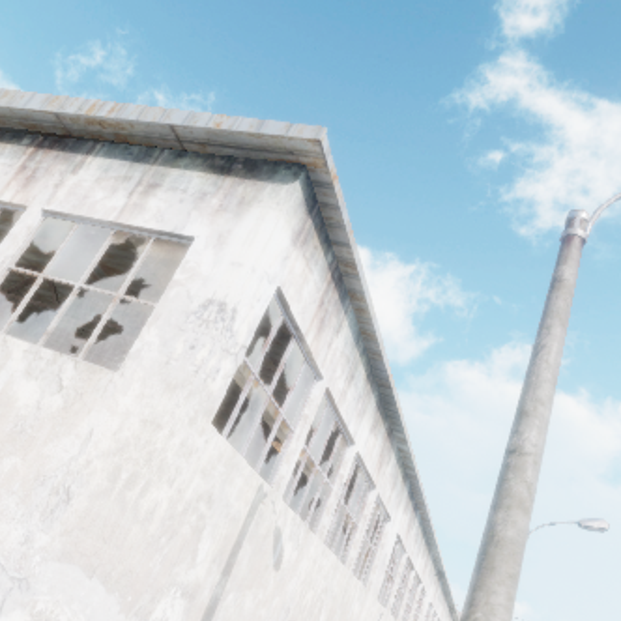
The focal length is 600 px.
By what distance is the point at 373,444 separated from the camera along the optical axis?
18508 millimetres

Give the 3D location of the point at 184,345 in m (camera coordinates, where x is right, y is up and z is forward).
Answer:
(-1.91, -0.50, 8.81)

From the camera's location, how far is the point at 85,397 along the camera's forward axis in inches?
343

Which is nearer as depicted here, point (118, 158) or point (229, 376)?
point (229, 376)

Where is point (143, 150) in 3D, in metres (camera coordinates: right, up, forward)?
(-3.37, 3.20, 11.54)

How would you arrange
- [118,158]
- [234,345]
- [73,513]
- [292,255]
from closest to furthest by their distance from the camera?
[73,513] → [234,345] → [292,255] → [118,158]

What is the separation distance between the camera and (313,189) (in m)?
10.8

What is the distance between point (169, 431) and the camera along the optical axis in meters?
8.13

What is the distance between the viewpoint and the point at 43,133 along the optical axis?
12.9m

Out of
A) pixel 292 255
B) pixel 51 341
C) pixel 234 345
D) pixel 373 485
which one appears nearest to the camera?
pixel 234 345

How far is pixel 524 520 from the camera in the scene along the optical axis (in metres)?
5.96

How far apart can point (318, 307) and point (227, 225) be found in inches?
121

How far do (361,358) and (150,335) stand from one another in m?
7.62

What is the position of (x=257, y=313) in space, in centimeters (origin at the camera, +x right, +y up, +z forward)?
(-91, -3, 978)

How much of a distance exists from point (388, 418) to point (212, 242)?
453 inches

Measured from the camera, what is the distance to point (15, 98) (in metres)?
12.6

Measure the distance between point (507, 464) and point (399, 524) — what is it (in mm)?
20166

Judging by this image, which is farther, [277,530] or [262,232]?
[277,530]

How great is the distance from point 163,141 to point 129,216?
1.79 m

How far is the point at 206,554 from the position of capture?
9957mm

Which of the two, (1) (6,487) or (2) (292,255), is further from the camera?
(2) (292,255)

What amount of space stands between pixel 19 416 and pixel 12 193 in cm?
534

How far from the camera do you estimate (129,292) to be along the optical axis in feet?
63.5
